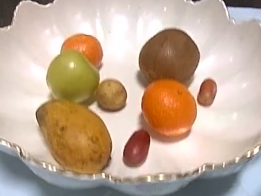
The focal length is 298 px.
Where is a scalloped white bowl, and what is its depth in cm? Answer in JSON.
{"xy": [246, 76], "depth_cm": 27.7}
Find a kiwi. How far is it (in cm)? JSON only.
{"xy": [168, 55], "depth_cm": 26.2}
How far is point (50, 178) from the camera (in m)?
0.16
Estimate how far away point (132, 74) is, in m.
0.31
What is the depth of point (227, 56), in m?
0.30
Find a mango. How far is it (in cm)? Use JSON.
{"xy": [73, 136], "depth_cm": 19.6}
